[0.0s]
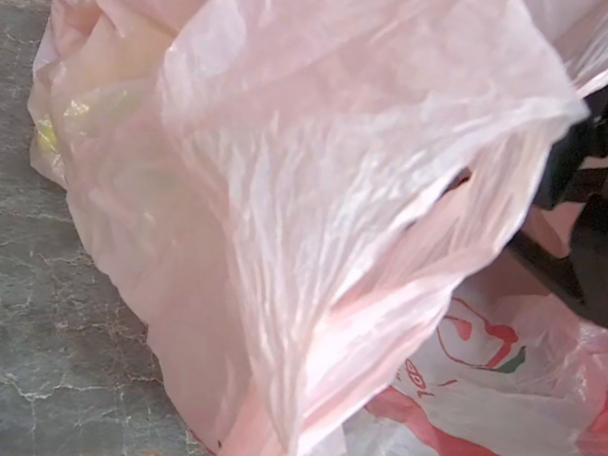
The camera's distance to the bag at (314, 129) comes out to 9.7 centimeters.
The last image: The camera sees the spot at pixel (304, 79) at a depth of 10.3 centimeters.
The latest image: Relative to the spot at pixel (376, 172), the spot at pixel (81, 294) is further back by 14.2 centimeters.
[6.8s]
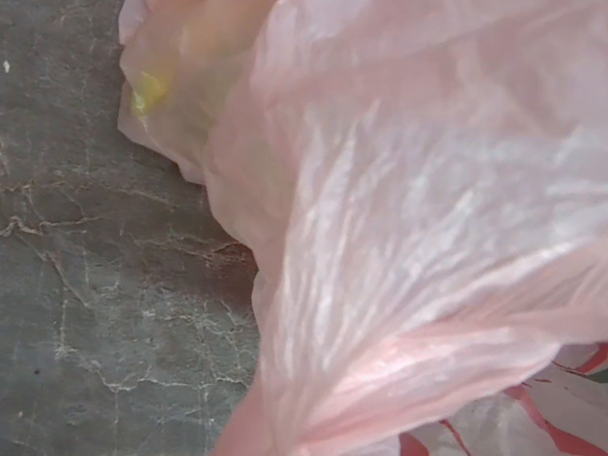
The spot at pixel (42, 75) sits 23.4 centimeters from the camera.
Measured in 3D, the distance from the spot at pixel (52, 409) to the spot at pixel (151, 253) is 7.5 centimeters.
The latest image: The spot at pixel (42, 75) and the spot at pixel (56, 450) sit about 15.7 centimeters from each other.
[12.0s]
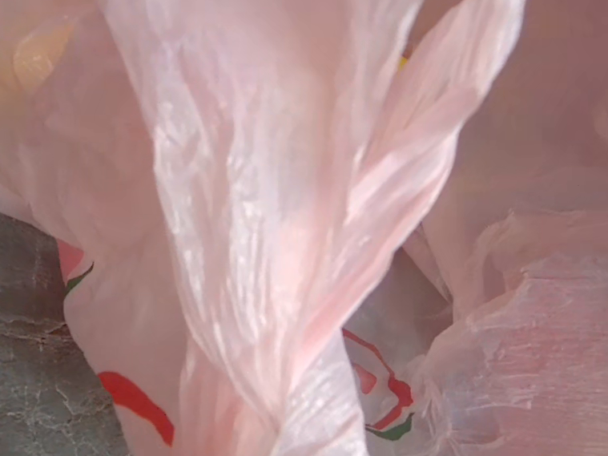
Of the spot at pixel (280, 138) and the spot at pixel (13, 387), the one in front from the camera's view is the spot at pixel (280, 138).
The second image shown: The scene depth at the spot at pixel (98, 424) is 19.8 centimeters.
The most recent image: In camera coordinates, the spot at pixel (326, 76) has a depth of 7.5 centimeters.
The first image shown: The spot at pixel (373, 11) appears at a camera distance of 11.2 centimeters.
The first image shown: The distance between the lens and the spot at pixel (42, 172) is 25.3 centimeters.
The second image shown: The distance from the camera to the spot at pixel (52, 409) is 19.1 centimeters.
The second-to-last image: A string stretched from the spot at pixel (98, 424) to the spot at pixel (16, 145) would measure 11.7 centimeters.
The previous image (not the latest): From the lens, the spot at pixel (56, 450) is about 18.7 centimeters away.
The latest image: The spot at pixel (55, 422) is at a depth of 20.0 centimeters.
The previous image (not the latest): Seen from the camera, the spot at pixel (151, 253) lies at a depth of 23.4 centimeters.
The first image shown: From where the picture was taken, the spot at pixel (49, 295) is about 23.1 centimeters away.
